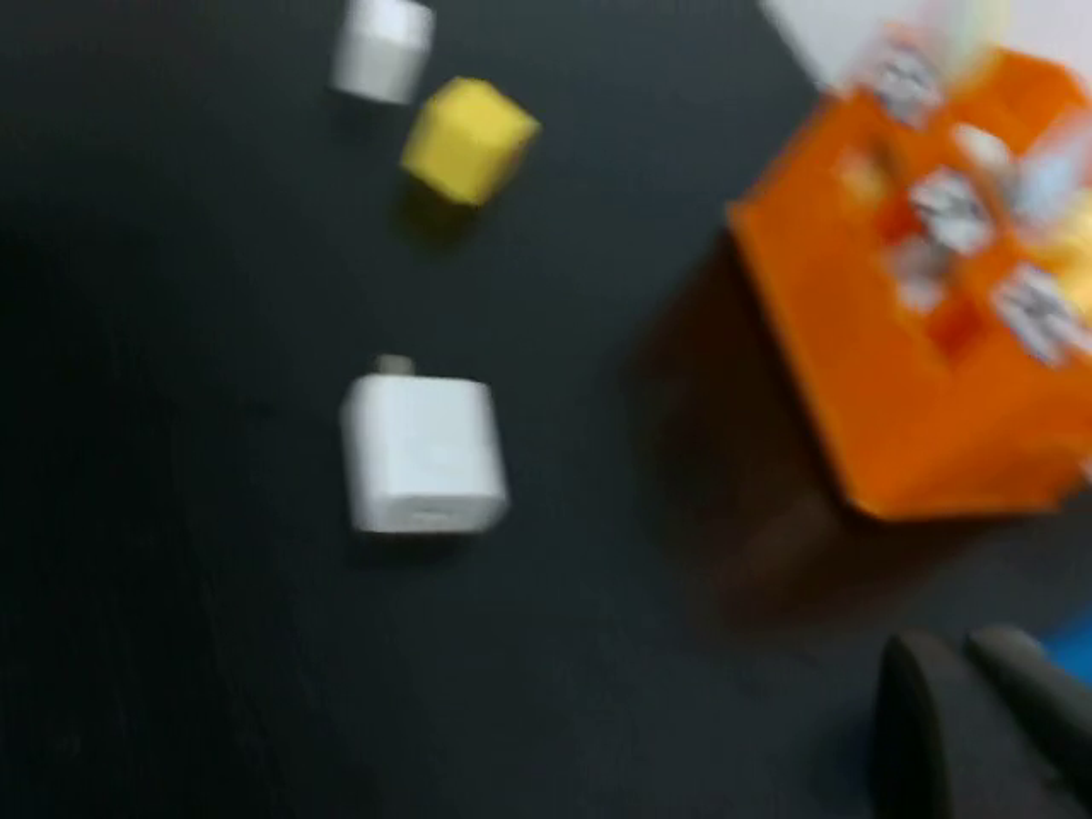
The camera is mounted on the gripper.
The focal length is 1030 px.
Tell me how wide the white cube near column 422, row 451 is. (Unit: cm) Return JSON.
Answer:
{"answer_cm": 5.8}
